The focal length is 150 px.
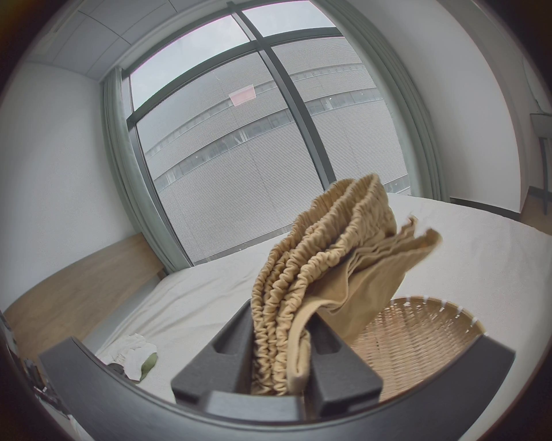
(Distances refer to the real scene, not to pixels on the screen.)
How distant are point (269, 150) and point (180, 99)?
3.267 feet

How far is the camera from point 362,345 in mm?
195

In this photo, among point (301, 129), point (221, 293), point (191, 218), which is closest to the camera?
point (221, 293)

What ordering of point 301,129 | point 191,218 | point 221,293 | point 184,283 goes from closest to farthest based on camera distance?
point 221,293
point 184,283
point 301,129
point 191,218

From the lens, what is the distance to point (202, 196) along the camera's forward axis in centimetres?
115.2

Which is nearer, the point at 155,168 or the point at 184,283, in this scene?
the point at 184,283

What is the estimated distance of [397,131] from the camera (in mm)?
837

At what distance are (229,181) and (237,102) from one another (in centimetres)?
67.3

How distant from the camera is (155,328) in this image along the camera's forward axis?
46.2 cm

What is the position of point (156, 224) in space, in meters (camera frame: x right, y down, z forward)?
(-0.989, 0.024, 1.037)

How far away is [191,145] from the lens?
3.508ft

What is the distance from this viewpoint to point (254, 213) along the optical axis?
117.7 centimetres

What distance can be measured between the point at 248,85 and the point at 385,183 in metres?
1.392

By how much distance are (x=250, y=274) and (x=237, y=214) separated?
0.624 m

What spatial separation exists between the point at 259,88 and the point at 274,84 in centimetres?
13.1

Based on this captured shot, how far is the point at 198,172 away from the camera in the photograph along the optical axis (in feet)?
3.655

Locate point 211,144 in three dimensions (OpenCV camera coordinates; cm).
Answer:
(-51.9, -62.2, 107.5)

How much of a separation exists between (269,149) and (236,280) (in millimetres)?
951

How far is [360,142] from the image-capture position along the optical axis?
3.109 feet

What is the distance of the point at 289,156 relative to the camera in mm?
1099

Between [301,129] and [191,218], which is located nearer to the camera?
[301,129]

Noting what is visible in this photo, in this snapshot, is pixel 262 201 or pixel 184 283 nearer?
pixel 184 283

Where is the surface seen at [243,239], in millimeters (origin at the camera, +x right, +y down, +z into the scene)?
(-257, 149, 1206)
